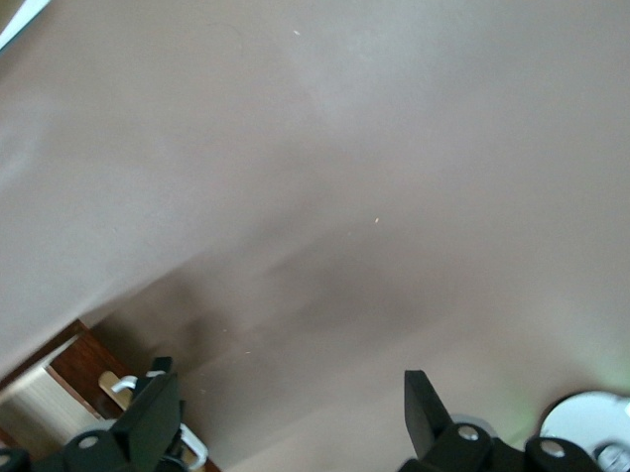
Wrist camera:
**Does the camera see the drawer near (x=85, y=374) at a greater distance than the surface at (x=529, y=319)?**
no

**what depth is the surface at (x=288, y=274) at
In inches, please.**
24 in

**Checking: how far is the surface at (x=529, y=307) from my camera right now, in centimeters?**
60 cm

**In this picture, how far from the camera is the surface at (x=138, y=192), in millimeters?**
573 mm

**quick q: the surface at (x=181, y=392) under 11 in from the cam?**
no

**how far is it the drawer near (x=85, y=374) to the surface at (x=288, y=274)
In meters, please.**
0.30 m

